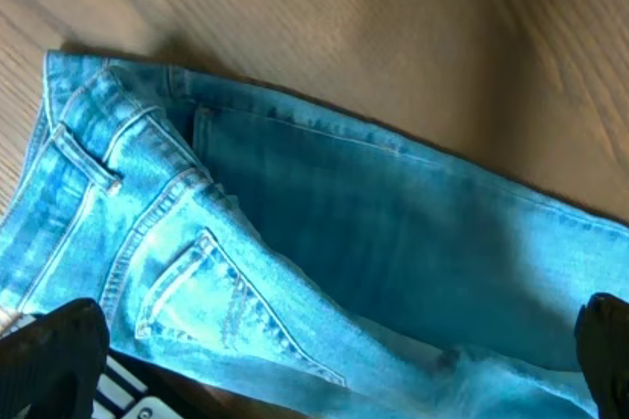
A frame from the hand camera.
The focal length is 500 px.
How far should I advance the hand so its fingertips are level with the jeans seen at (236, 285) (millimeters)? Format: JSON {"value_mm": 151}
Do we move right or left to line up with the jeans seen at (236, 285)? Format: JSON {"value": "left"}
